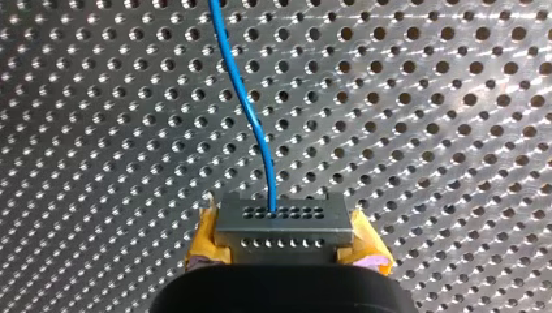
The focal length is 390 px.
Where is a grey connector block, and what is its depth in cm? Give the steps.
Pixel: (296, 235)
Edges: (215, 228), (350, 228)
Apparent span = 350 - 215 = 135 px
Real span: about 4.4 cm
Depth = focal length * real span / apparent span = 390 * 4.4 / 135 = 12.7 cm
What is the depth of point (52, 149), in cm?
31.6
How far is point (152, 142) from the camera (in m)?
0.303
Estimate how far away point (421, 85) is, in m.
0.254
